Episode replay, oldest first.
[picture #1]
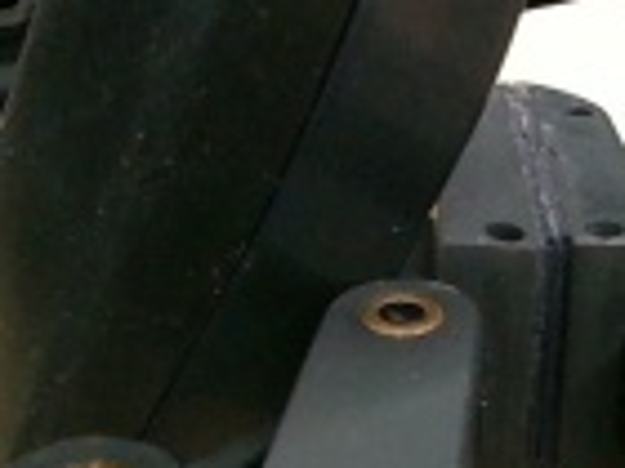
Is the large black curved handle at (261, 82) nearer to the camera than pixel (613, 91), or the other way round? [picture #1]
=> large black curved handle at (261, 82)
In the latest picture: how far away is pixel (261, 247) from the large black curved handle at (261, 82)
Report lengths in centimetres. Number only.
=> 1.4
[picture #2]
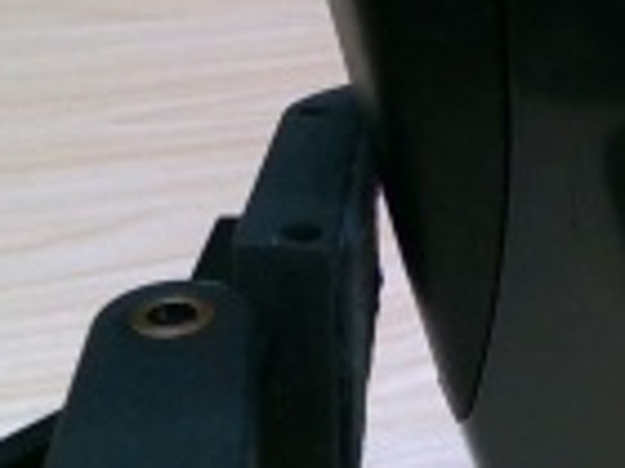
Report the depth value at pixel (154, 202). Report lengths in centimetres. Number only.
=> 33.2
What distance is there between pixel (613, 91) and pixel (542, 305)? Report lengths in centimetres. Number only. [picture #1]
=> 48.3
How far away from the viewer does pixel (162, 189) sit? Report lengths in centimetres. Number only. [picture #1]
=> 8.2
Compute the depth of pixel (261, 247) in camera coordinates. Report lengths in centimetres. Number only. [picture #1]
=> 8.2
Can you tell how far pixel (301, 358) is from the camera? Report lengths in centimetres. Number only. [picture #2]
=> 8.1
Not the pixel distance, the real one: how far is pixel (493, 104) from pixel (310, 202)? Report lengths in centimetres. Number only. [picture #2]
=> 1.8
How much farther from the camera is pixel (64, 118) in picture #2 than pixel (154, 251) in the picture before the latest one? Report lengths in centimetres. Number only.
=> 27.4
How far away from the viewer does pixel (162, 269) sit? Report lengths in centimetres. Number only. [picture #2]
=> 31.2
